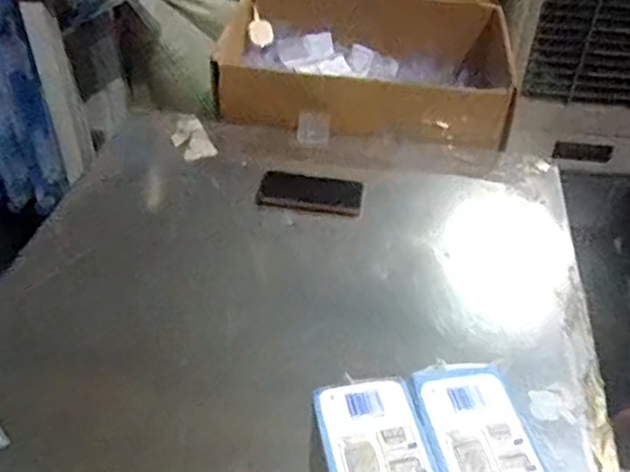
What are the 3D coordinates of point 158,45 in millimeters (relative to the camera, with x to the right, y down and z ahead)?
(-390, -476, 1616)

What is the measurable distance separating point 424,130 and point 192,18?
32.71 inches

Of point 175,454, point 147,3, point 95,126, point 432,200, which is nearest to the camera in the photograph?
point 175,454

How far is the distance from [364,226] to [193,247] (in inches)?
10.34

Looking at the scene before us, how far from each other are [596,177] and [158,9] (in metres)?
1.344

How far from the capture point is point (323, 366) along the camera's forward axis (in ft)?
2.612

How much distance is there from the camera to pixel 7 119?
5.174 feet

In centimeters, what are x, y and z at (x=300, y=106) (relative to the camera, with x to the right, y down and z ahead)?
(-2.5, -23.0, 115.4)

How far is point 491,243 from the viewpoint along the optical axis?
98.0 centimetres

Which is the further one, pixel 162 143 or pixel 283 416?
pixel 162 143

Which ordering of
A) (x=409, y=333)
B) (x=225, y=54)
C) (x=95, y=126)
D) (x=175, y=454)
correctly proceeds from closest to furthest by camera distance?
(x=175, y=454) → (x=409, y=333) → (x=225, y=54) → (x=95, y=126)

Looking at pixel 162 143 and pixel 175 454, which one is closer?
pixel 175 454

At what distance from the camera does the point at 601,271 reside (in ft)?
6.594

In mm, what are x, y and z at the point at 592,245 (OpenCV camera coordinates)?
(872, 29, 2036)

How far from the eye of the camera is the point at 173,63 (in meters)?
1.639

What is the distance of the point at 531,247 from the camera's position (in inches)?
38.15

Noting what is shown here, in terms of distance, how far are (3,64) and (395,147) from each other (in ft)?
3.120

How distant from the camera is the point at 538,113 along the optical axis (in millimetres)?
1851

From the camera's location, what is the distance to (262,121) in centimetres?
116.7

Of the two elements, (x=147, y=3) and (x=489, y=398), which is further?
(x=147, y=3)

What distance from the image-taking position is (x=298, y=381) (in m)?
0.784

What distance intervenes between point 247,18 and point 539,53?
2.713ft

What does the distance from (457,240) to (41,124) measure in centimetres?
111.5
